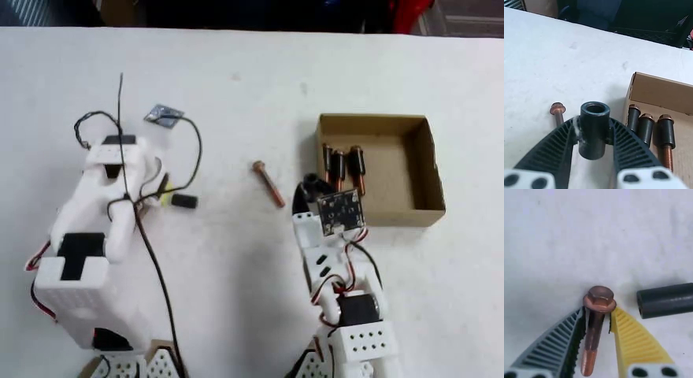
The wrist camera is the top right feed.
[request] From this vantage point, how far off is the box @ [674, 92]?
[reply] About 0.234 metres.
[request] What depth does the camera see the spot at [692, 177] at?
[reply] About 0.193 metres.
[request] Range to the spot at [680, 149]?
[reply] About 0.216 metres.
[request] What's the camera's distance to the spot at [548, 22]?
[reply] About 0.403 metres.
